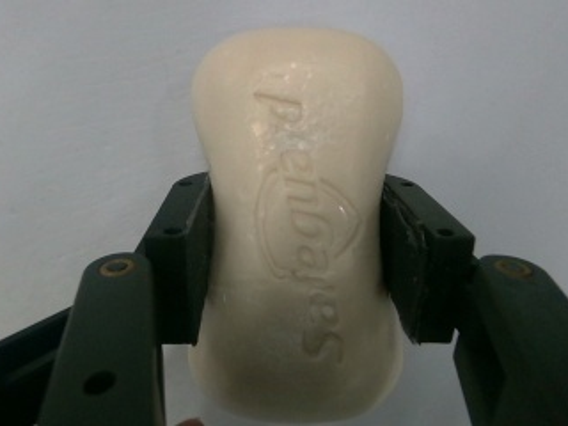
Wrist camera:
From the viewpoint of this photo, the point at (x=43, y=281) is 11.2 centimetres away.
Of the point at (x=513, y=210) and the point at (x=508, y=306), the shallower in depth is the point at (x=508, y=306).
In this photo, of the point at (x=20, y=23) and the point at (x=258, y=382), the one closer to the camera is the point at (x=258, y=382).
